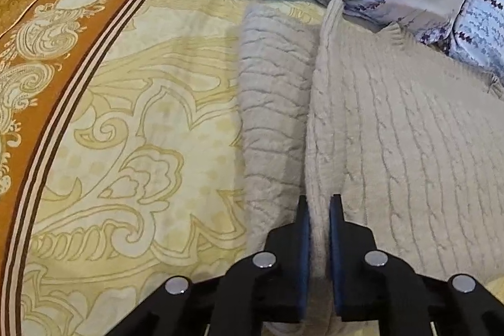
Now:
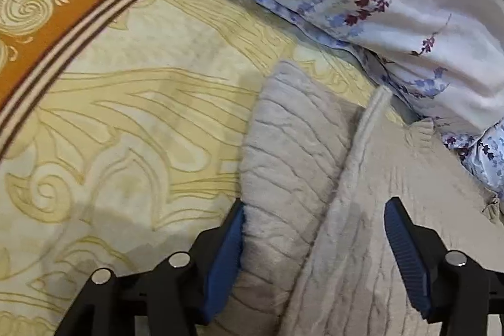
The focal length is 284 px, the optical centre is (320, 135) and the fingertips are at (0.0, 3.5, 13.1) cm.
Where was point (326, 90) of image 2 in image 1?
[287, 15]
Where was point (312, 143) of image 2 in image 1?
[284, 44]
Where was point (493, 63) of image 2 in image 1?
out of view
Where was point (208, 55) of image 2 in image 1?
[198, 25]
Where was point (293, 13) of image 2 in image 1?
out of view
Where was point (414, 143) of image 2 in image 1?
[384, 40]
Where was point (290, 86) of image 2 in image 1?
[257, 16]
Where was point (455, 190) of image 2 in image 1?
[450, 78]
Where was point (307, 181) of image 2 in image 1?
[288, 68]
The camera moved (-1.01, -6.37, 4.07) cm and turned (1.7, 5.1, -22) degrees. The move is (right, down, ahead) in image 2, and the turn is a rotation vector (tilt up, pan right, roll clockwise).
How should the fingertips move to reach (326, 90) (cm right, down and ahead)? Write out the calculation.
Same point in image 1: (287, 15)
Lens distortion: too large to triangulate
Estimated depth ~ 15.7 cm
Right of the camera = (x - centre x) * depth / focal length = (326 - 320) * 15.7 / 284 = 0.3 cm
Down from the camera = (y - centre y) * depth / focal length = (90 - 135) * 15.7 / 284 = -2.5 cm
From the fingertips = (right, down, depth) - fingertips = (0.3, -2.5, 15.7) - (0.0, 3.5, 13.1) = (0.3, -6.0, 2.6) cm
If I closed now, would that point be between the fingertips? no
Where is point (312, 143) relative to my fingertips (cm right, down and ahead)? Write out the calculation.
Same point in image 1: (284, 44)
Lens distortion: small
Without the rotation = (284, 44) rotated by (-1.7, -5.1, 22) degrees = (294, 41)
Disparity in y = 41 - 143 = -102 px
Pixels from centre = 41 - 135 = -94 px
Depth = (focal length * move down - pixels from centre * move ahead) / disparity = (284 * (-6.37) - (-94) * 4.07) / (-102) = (-1809.08 - (-382.58)) / (-102) = -1426.5 / (-102) = 14.0 cm
Right of the camera = (x - centre x) * depth / focal length = (312 - 320) * 14.0 / 284 = -0.4 cm
Down from the camera = (y - centre y) * depth / focal length = (143 - 135) * 14.0 / 284 = 0.4 cm
From the fingertips = (right, down, depth) - fingertips = (-0.4, 0.4, 14.0) - (0.0, 3.5, 13.1) = (-0.4, -3.1, 0.9) cm
If I closed now, would that point be between the fingertips? no
